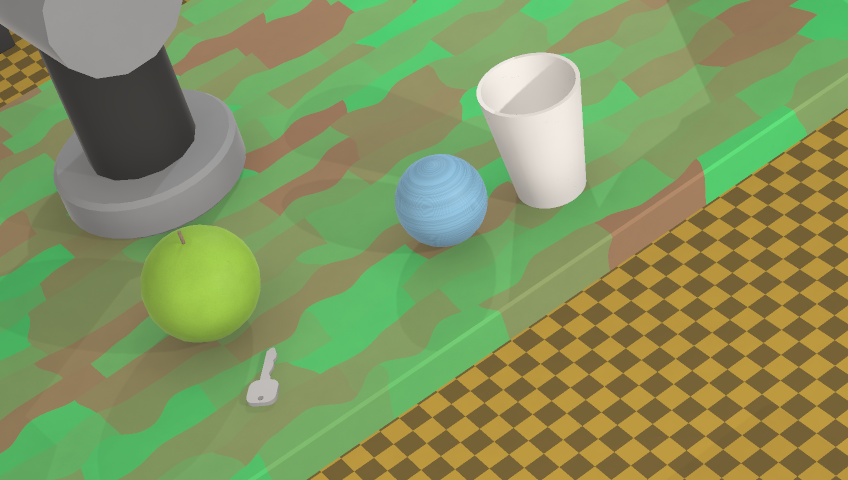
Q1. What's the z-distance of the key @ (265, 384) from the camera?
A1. Estimated at 1.15 m.

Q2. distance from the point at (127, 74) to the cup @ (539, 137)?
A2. Approximately 0.30 m.

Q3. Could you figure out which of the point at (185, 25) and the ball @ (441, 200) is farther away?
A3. It would be the point at (185, 25).

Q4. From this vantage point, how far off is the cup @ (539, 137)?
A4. Roughly 1.17 m.

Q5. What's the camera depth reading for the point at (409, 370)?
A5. 1.13 m from the camera.

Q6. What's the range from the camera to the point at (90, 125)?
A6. 1.27 m.

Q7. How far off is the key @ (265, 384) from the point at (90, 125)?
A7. Straight line: 0.25 m.

